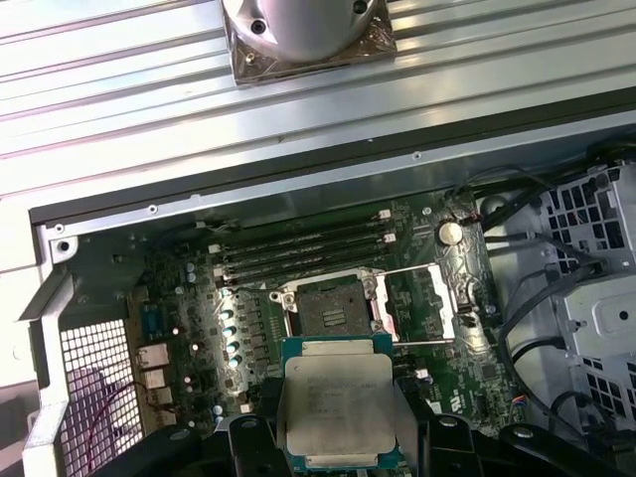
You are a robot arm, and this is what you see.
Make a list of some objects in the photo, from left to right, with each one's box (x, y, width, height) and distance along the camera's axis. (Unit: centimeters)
1. green computer motherboard: [129, 192, 393, 243]; 34.4 cm
2. silver round metal device: [223, 0, 156, 64]; 33.6 cm
3. silver round metal device: [438, 222, 25, 24]; 34.2 cm
4. black cable: [471, 137, 165, 62]; 28.3 cm
5. black cable: [481, 146, 155, 86]; 31.4 cm
6. black cable: [485, 233, 108, 29]; 32.6 cm
7. black cable: [512, 337, 53, 27]; 34.3 cm
8. black cable: [549, 391, 67, 41]; 32.0 cm

